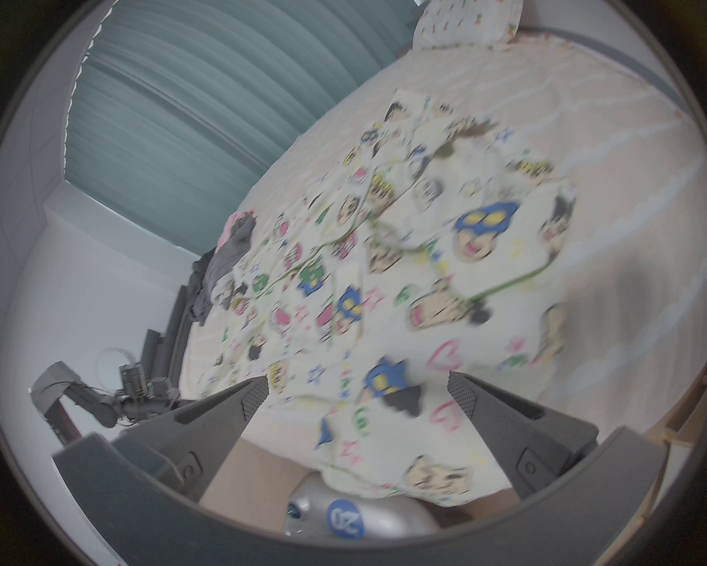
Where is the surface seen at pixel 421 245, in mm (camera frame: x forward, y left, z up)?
(157, -58, 33)

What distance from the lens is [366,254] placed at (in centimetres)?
20.7

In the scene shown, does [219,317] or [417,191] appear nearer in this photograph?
[417,191]

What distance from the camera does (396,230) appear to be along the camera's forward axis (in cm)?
19.0

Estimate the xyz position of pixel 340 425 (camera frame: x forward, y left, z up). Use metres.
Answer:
(0.144, 0.012, -0.124)

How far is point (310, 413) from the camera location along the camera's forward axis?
0.570 ft

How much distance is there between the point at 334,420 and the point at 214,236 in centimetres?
260.8

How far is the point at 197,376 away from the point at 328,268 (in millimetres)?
654

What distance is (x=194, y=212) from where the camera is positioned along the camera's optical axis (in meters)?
1.64

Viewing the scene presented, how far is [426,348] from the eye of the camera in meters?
0.12

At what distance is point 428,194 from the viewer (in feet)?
0.60

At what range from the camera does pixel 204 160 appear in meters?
1.21

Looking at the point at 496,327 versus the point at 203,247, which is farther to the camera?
the point at 203,247

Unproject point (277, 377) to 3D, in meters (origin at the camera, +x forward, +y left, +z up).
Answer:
(0.224, 0.100, -0.123)

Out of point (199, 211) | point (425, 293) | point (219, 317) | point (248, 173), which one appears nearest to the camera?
point (425, 293)

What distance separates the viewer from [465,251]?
12.2 centimetres

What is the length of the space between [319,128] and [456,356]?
1023mm

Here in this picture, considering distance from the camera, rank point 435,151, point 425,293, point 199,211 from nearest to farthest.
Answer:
point 425,293, point 435,151, point 199,211

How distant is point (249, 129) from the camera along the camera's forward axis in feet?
3.62

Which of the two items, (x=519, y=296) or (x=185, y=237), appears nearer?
(x=519, y=296)

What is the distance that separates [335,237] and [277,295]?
0.455 feet

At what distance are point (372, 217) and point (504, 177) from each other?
14.6 cm

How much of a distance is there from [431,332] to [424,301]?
0.02 meters
